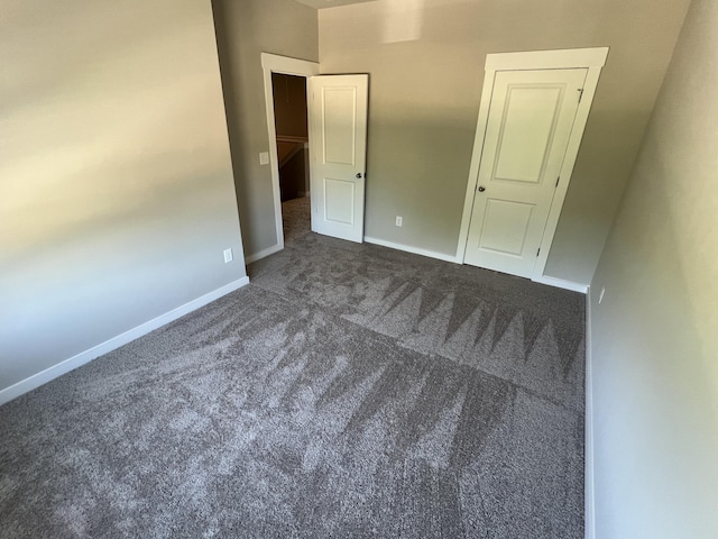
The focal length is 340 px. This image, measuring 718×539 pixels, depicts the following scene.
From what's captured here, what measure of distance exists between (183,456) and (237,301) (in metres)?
1.49

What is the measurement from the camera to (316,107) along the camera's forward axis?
4000mm

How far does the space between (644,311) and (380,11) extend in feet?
11.5

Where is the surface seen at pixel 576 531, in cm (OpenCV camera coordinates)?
(88, 106, 137)

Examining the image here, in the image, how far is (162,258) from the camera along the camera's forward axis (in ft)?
8.18

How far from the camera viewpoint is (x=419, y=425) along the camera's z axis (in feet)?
5.95

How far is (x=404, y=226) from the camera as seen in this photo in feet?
13.3

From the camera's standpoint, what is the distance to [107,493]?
1.46 metres

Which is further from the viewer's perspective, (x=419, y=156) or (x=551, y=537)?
(x=419, y=156)

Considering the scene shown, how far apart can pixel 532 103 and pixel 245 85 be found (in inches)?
103

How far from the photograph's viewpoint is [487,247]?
3.61 m

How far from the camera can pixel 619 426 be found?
4.35 feet

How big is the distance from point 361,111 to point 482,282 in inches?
88.7

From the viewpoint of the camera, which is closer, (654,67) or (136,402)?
(136,402)

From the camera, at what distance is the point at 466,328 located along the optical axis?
2.66m

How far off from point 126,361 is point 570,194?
3.75 meters

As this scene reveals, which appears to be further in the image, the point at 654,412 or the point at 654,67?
the point at 654,67

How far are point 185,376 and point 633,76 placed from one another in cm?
382

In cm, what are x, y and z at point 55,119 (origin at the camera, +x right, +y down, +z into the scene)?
(-161, -80, 180)

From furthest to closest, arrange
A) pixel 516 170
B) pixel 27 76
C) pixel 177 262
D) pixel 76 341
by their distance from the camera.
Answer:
pixel 516 170
pixel 177 262
pixel 76 341
pixel 27 76

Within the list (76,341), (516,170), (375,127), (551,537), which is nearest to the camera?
(551,537)

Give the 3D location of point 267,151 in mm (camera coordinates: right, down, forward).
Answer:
(-967, -1251, 3572)

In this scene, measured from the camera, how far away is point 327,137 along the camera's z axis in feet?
13.3
